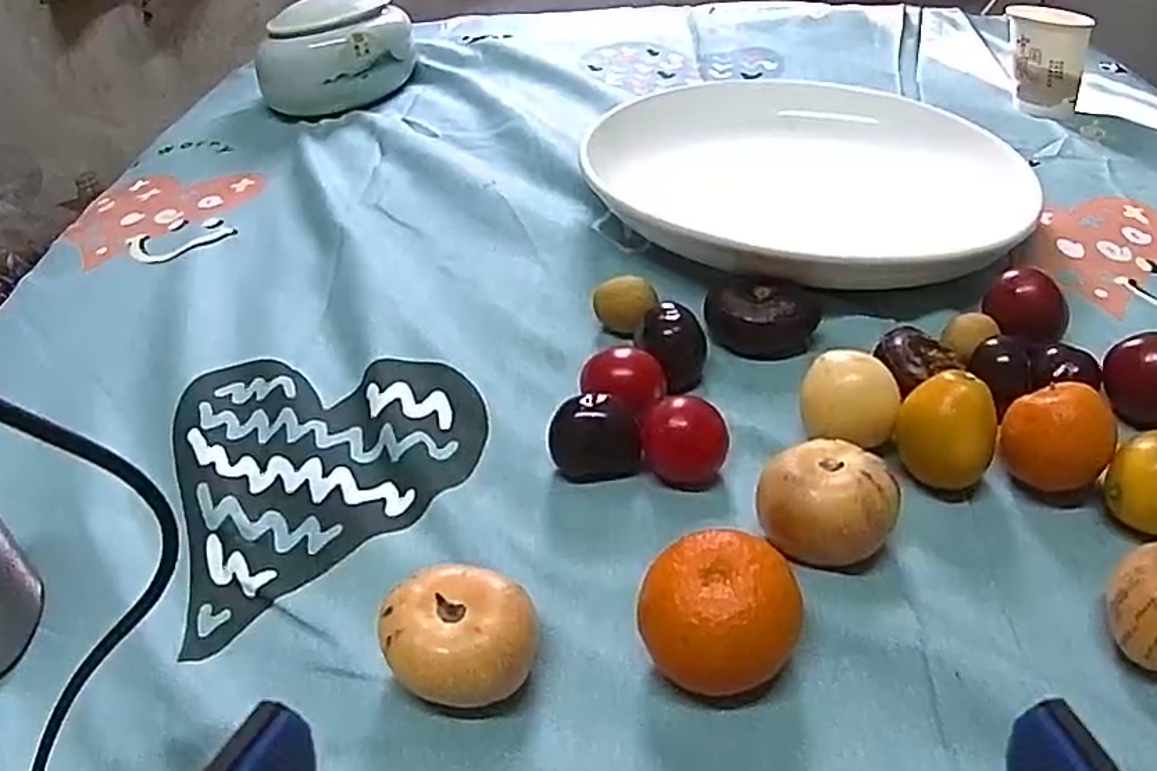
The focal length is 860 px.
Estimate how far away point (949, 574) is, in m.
0.27
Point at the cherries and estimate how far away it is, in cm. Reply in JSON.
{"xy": [660, 423], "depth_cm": 29.6}
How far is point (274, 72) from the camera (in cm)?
59.3
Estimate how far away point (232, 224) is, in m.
0.47
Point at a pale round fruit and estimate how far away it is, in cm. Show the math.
Location: (459, 631)
Opposite edges: (378, 639), (538, 639)
Span in pixels = 538 - 378 = 160 px
True span ~ 4.5 cm
Depth = focal length * true span / span in pixels = 860 * 4.5 / 160 = 24.2 cm
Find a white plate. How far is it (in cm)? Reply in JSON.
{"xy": [813, 179], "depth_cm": 48.2}
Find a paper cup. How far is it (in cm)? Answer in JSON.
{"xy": [1049, 59], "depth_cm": 55.7}
